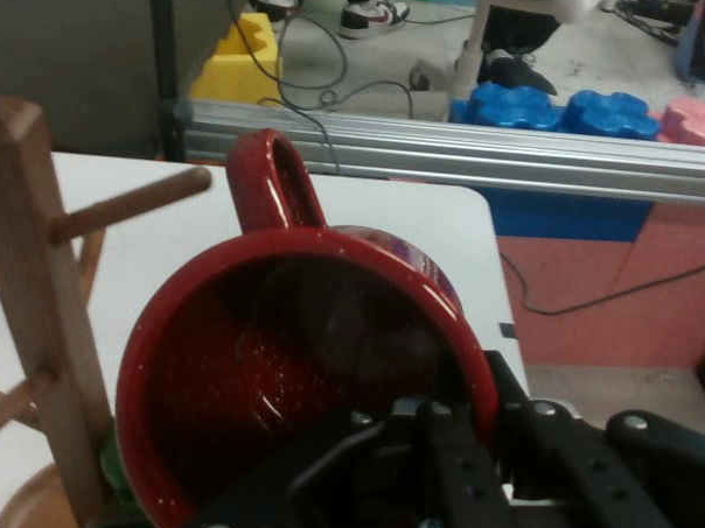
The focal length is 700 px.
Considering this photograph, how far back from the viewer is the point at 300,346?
212mm

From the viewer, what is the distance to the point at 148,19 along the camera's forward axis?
0.989 m

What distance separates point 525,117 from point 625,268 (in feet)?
1.113

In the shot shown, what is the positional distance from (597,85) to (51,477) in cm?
230.9

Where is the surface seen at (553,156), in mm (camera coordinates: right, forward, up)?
(262, 924, 140)

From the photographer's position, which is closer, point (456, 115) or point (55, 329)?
point (55, 329)

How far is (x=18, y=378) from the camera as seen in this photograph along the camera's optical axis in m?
0.529

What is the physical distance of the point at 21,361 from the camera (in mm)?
280

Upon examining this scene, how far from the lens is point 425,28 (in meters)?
2.526

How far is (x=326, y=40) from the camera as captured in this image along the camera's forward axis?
2.403 metres

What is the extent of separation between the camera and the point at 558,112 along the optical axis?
1071 millimetres

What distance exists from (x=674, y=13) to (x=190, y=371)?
3083 mm

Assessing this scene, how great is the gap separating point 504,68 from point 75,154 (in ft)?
4.674

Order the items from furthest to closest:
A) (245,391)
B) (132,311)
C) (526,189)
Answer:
(526,189) > (132,311) > (245,391)

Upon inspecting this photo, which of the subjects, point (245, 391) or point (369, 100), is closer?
point (245, 391)

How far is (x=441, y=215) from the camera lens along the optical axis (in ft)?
2.378

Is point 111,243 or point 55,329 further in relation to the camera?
point 111,243

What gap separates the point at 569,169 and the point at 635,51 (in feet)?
6.394

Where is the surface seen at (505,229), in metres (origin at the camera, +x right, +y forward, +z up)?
(0.240, 1.105, 0.055)

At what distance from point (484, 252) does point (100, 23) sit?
0.629 m

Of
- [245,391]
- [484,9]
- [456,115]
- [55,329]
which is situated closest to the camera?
[245,391]

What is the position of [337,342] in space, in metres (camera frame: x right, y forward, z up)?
(-0.004, 0.211, -0.024)

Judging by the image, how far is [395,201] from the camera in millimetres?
736
